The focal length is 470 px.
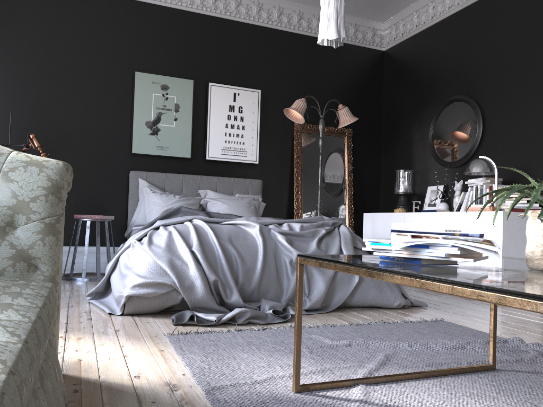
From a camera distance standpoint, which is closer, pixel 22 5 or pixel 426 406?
pixel 426 406

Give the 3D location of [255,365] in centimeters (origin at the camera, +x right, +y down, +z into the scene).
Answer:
(-8, 73, 225)

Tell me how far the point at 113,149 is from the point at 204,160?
1.18 metres

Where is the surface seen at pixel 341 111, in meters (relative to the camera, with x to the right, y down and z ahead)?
(0.95, -1.38, 6.42)

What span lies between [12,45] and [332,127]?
4.35 m

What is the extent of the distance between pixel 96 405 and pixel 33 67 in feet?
16.8

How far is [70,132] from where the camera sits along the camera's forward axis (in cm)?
578

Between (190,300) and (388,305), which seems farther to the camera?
(388,305)

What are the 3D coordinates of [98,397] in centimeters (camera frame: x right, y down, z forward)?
(-66, 71, 180)

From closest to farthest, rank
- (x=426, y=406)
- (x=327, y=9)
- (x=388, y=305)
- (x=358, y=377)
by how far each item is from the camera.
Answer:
1. (x=426, y=406)
2. (x=358, y=377)
3. (x=327, y=9)
4. (x=388, y=305)

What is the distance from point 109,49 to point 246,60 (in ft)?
6.03

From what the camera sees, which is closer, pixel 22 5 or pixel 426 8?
pixel 22 5

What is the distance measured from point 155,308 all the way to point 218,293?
454 mm

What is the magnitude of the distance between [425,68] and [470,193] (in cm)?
223

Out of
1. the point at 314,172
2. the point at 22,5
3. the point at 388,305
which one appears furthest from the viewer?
the point at 314,172

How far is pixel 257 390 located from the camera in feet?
6.29

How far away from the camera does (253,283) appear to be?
3.59 metres

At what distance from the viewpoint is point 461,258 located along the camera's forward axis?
1.44 m

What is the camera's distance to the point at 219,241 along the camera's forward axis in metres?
3.66

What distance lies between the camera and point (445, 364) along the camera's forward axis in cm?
237

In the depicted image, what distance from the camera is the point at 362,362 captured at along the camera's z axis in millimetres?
2351

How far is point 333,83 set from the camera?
7.20m

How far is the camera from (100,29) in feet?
19.4
